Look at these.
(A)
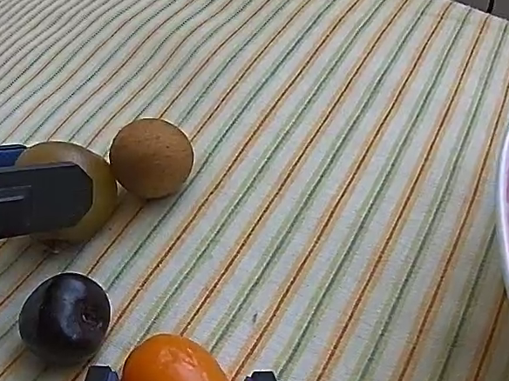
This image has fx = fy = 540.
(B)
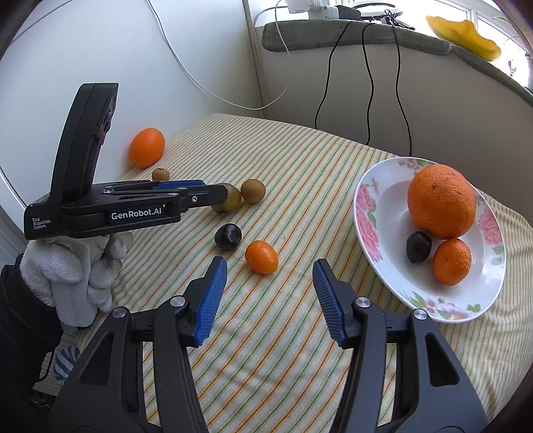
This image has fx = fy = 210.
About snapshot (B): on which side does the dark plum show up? Right
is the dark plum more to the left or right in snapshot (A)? Left
